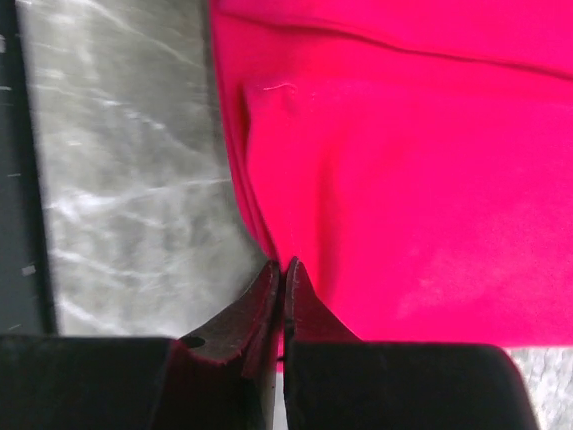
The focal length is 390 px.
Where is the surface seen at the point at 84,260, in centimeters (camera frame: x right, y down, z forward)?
(-7.7, 1.7, 15.2)

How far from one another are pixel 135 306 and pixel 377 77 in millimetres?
129

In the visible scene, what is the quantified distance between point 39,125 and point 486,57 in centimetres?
15.6

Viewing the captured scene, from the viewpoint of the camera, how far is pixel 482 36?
135 mm

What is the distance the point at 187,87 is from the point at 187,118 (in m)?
0.010

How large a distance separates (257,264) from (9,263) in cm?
9.2

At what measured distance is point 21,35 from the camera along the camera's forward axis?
124 mm

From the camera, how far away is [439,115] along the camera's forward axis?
5.62 inches

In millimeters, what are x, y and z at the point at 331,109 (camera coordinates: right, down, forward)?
(16, -37, 138)

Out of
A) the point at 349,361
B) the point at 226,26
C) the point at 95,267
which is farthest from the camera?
the point at 95,267

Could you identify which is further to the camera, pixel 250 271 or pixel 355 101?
pixel 250 271

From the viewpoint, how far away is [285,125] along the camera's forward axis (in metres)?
0.138

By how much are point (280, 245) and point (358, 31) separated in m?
0.080

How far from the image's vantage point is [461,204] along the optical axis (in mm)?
156

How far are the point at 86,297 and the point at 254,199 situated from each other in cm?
7.9

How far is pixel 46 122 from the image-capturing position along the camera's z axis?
134mm

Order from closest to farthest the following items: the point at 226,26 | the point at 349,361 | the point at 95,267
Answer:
the point at 349,361 < the point at 226,26 < the point at 95,267

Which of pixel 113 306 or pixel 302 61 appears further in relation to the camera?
pixel 113 306

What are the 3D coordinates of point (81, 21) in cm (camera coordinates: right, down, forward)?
(-6.4, -6.0, 12.5)

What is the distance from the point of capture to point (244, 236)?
0.156 metres

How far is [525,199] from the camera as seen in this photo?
0.521 feet

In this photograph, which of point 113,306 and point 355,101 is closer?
point 355,101

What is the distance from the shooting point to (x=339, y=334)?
80 millimetres
